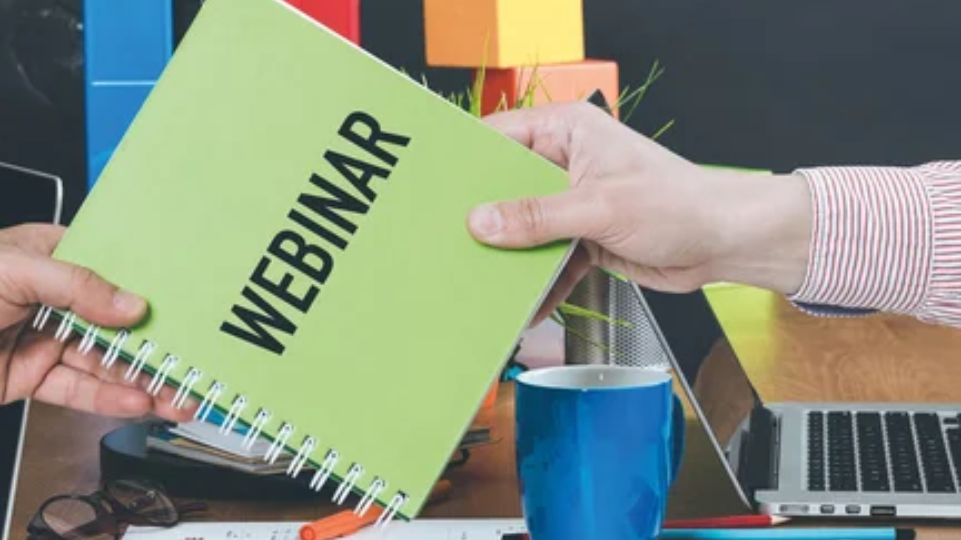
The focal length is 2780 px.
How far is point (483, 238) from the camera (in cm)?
127.4
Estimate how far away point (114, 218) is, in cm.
129.6
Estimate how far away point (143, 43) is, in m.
1.994
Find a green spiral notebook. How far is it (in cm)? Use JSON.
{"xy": [312, 250], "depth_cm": 127.6}
